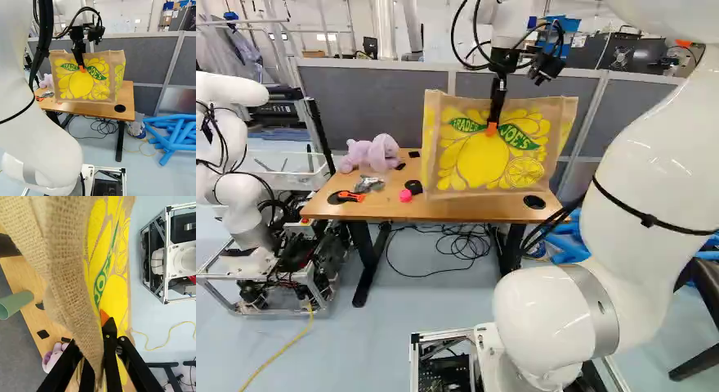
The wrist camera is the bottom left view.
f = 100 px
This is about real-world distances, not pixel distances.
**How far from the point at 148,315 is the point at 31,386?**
1.36 m.

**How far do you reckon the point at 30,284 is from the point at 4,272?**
0.14 m.

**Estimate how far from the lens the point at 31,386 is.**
0.66 m.

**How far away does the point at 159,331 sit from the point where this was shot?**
1.34 m.

